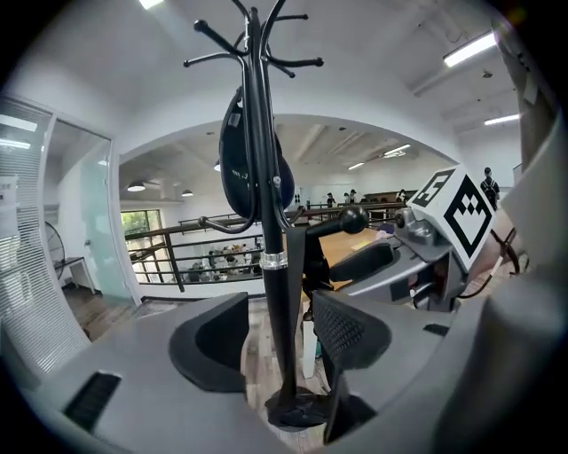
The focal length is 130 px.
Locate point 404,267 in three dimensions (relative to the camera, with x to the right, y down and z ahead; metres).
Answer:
(0.120, 0.039, 0.102)

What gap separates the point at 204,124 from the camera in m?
1.188

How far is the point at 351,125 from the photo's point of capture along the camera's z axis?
1477 mm

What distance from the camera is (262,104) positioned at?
0.160 meters

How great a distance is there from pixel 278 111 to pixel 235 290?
228.4 centimetres

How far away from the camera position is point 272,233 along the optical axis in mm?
190

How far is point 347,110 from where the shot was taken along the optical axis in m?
1.350

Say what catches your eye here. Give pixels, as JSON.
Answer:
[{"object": "bag", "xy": [233, 160]}]

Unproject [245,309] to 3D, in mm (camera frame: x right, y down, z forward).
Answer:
(-32, 72, 103)

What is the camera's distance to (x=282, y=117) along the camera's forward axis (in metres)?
1.317

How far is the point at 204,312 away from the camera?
0.070 meters

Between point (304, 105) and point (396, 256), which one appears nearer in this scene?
point (396, 256)

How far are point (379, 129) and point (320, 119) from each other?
98.9 cm

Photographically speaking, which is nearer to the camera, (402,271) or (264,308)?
(402,271)

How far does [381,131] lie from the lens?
1.532 m

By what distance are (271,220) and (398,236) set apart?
0.591ft

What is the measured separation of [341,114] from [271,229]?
2.030 meters
